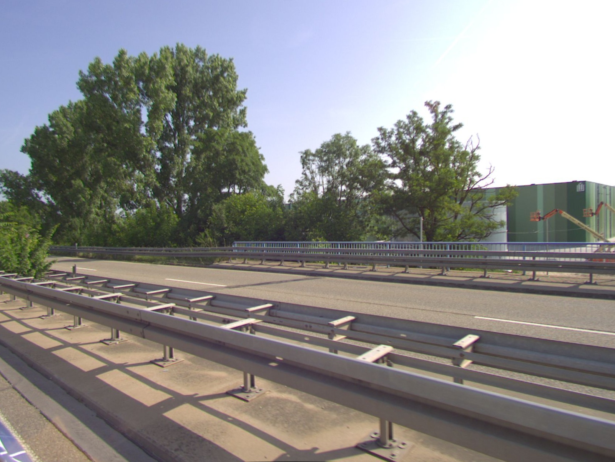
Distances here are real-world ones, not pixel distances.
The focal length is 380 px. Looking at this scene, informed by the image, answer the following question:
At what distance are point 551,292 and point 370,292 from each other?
4.73 metres

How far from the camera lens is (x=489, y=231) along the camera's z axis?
2008 centimetres

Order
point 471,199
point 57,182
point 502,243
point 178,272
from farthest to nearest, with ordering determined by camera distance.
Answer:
1. point 57,182
2. point 471,199
3. point 178,272
4. point 502,243

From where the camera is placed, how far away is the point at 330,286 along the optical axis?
13.3m

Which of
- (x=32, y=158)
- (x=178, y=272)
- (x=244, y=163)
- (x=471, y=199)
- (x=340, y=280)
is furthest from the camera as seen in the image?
(x=32, y=158)

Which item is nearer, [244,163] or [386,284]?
[386,284]

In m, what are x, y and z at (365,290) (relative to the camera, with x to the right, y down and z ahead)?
(1.80, 1.81, 12.09)

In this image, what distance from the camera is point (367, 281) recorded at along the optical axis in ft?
46.2

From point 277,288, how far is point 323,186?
18.2m

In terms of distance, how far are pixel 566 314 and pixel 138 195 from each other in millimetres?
38962

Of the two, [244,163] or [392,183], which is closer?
[392,183]

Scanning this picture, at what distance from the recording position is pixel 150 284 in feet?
48.4

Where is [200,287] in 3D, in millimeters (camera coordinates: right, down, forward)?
(-3774, 1929, 13345)

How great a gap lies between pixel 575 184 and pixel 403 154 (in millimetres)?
70787

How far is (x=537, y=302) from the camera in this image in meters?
9.59

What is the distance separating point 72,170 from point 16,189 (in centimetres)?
2469

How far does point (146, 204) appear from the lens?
41275 millimetres

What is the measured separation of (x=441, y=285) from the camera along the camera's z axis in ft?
40.6

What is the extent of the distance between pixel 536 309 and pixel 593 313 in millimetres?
1014

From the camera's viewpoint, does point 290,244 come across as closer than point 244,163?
Yes

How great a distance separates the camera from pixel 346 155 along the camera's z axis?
25.9 metres

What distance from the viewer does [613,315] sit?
8.03m

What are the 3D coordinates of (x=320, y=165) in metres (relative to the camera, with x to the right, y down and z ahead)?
(1.03, -5.01, 30.18)
